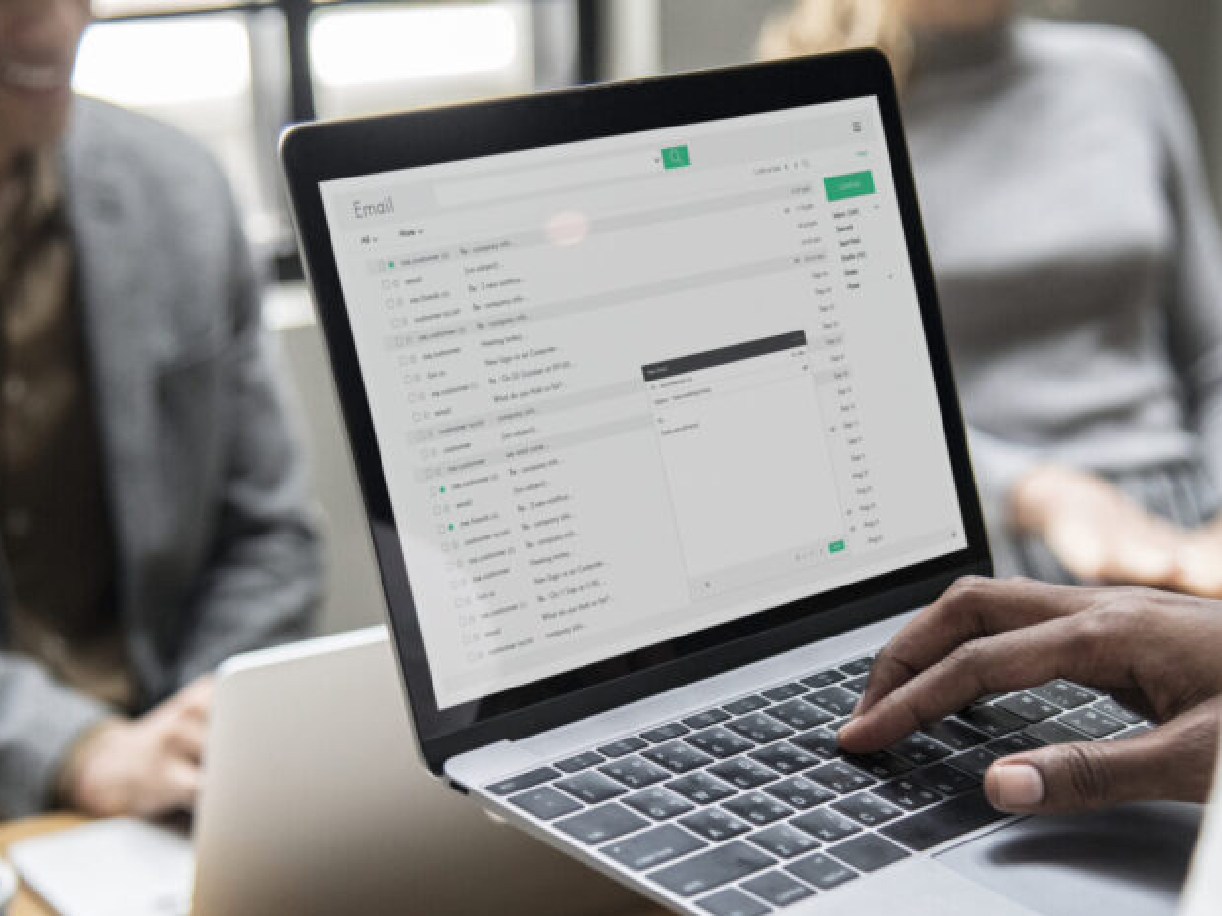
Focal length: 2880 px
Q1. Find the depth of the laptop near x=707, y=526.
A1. Roughly 119 centimetres from the viewpoint.

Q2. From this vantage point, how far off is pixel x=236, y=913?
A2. I'd estimate 130 centimetres.

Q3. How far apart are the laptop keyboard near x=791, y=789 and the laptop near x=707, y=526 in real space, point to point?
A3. Close to 13 centimetres.

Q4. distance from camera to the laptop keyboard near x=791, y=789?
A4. 111 centimetres, roughly.

